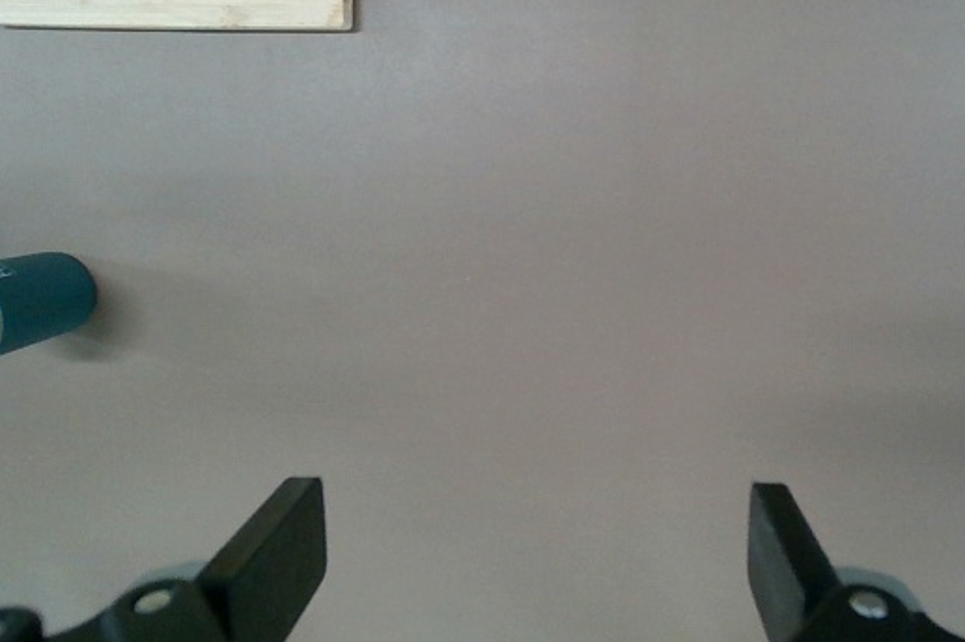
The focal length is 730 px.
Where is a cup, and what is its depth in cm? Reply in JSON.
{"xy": [38, 301], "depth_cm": 60.5}
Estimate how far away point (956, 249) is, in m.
0.554
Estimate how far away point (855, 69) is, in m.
0.547
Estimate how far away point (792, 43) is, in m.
0.551
